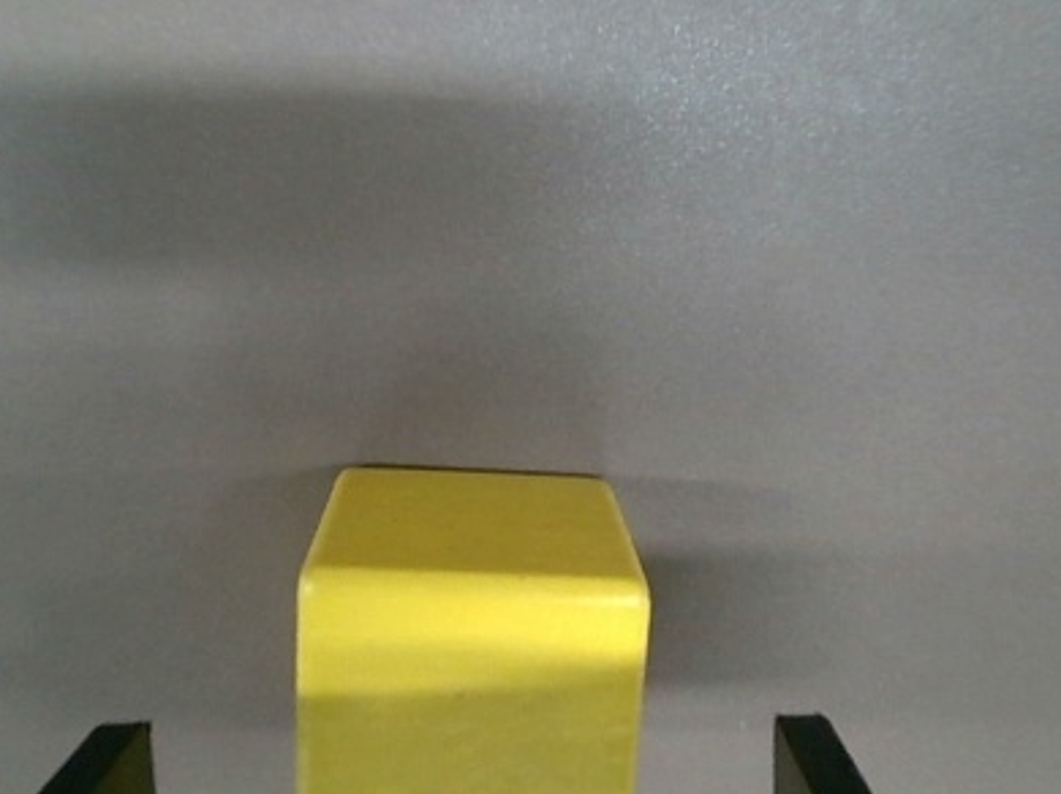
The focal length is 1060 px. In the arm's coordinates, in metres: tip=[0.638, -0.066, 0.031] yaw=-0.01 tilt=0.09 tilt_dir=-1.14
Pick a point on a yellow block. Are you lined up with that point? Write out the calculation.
Yellow block: pixel (469, 602)
Spot straight below the gripper: (465, 738)
Error right in the picture ~ 0.002 m
Error up in the picture ~ 0.029 m
Picture right, in the arm's axes = (cos(yaw), sin(yaw)) = (cos(-0.01), sin(-0.01)) = (1.000, -0.010)
Picture up, in the arm's axes = (-sin(yaw), cos(yaw)) = (0.010, 1.000)
Move = error right * picture right + error up * picture up = 0.002 * (1.000, -0.010) + 0.029 * (0.010, 1.000) = (0.002, 0.029) m
Goal = tip + move = (0.638, -0.066) + (0.002, 0.029) = (0.640, -0.037) m
Distance to move = sqrt(0.002**2 + 0.029**2) = 0.029 m
Lined up (within 0.02 m)? 0.029 >= 0.02, so no
